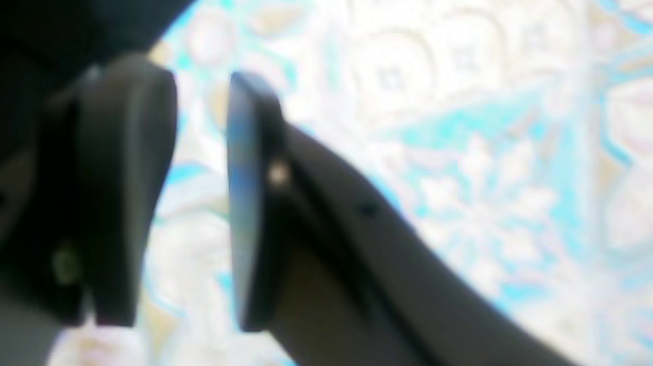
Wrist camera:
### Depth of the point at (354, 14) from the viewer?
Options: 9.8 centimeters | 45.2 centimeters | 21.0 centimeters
21.0 centimeters

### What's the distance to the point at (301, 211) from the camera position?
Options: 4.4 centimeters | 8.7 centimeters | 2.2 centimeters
8.7 centimeters

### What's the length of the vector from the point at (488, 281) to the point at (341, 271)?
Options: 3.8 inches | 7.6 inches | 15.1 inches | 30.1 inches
7.6 inches

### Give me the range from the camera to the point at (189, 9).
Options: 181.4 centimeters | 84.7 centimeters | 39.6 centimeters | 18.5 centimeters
18.5 centimeters

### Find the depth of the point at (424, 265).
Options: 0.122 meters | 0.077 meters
0.077 meters

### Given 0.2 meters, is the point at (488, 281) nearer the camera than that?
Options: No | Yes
No

